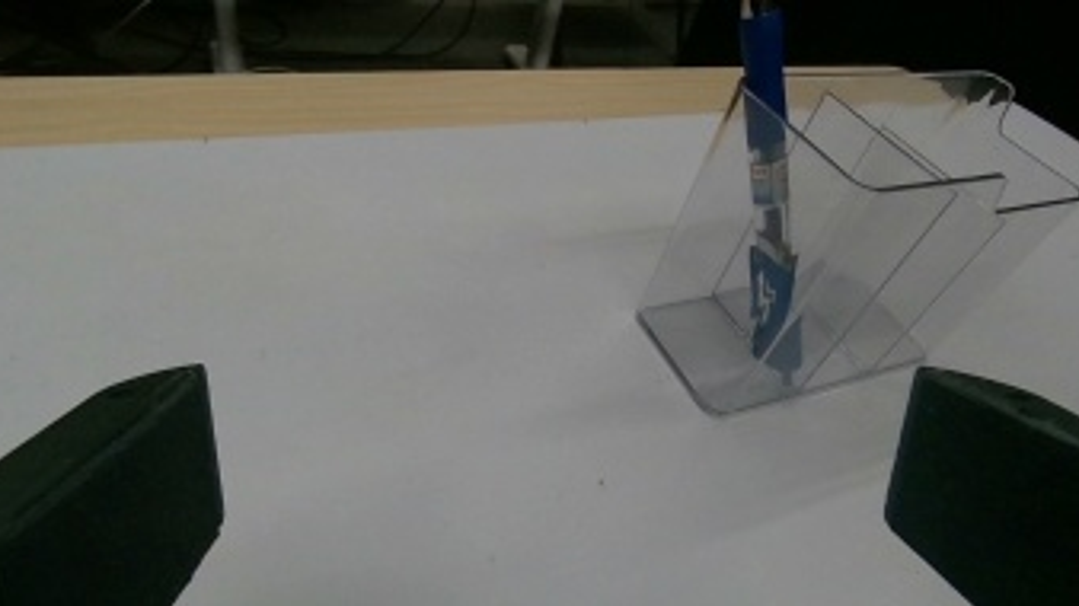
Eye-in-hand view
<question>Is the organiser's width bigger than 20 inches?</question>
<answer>No.</answer>
